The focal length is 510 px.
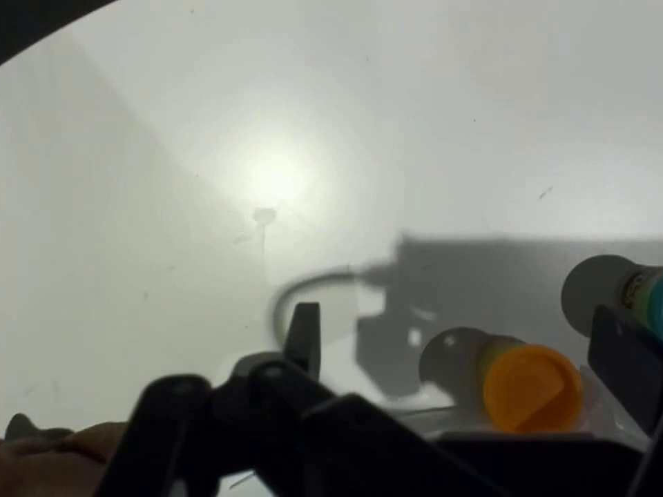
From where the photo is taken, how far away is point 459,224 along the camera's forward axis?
31.0 cm

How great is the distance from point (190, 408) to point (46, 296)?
276 mm

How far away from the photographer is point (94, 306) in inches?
12.98

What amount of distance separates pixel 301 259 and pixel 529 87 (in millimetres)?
175

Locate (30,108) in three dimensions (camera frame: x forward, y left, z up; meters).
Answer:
(0.330, 0.188, 0.088)

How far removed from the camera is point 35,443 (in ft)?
1.01

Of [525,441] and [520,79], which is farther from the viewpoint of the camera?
[520,79]

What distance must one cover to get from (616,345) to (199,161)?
10.17 inches

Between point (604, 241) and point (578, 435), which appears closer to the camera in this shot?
point (578, 435)

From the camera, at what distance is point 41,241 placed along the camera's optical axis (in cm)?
33.2

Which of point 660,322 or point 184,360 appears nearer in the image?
point 660,322

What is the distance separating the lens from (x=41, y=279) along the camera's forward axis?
33.2 cm

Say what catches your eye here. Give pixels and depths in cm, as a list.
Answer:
- yellow-orange lid (532,389): 25.8 cm

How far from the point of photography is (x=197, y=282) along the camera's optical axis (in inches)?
12.76

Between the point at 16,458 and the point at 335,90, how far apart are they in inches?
10.92

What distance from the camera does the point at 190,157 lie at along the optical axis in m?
0.32

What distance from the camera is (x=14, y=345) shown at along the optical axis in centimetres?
33.5

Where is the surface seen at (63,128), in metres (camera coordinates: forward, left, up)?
(0.329, 0.167, 0.075)
